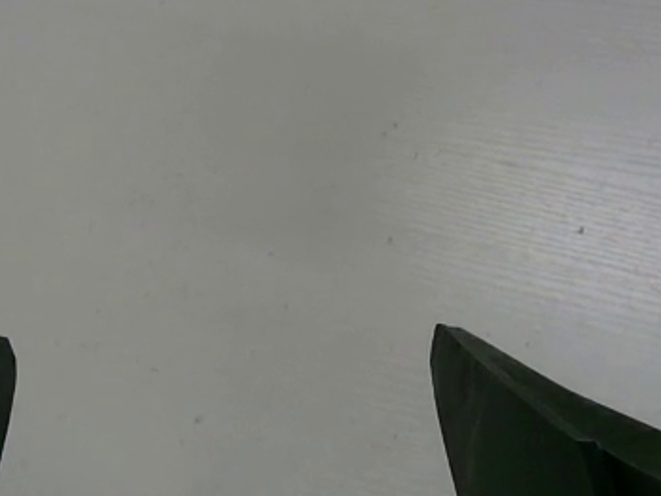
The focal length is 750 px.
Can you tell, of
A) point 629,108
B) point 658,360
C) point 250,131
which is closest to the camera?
point 658,360

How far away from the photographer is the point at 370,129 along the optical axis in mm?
382

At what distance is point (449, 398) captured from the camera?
0.142 metres

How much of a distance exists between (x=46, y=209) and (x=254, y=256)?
12.4 cm

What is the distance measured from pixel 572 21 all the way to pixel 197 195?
0.671 ft

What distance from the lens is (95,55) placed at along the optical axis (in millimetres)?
417

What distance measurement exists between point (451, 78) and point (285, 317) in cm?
14.5

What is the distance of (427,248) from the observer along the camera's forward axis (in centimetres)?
36.6

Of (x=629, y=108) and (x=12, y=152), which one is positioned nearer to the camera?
(x=629, y=108)

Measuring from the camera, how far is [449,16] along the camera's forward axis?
1.271 ft

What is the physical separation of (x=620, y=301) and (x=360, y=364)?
0.390ft

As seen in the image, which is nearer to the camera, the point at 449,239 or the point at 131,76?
the point at 449,239

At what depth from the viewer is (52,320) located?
0.387m

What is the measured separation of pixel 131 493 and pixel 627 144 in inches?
11.41

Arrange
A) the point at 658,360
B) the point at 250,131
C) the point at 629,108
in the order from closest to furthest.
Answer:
the point at 658,360 → the point at 629,108 → the point at 250,131

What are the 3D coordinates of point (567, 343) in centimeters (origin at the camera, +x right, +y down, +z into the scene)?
(10.5, 4.3, 34.8)

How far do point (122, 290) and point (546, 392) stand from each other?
0.308m

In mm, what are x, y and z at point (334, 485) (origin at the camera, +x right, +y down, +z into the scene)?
(1, 110, 349)

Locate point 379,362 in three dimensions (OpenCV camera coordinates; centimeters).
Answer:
(2.2, 5.4, 35.8)

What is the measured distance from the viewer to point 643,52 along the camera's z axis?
0.369m

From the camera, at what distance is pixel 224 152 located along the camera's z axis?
0.392m

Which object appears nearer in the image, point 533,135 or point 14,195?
point 533,135

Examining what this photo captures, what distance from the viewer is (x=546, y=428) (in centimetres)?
9.6
